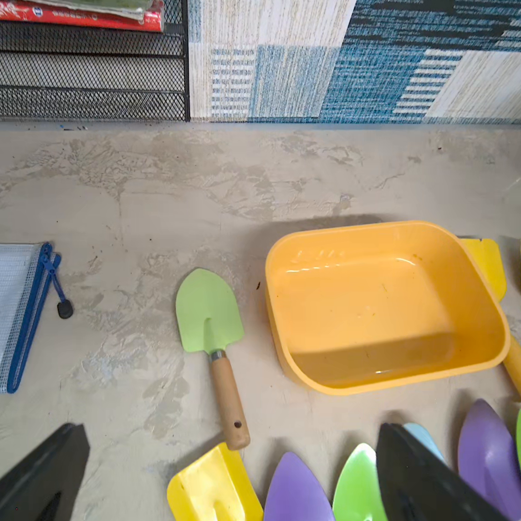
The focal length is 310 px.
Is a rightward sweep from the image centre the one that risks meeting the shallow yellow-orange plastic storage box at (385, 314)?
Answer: Yes.
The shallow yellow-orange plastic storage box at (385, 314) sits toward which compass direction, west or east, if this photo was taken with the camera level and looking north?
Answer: East.
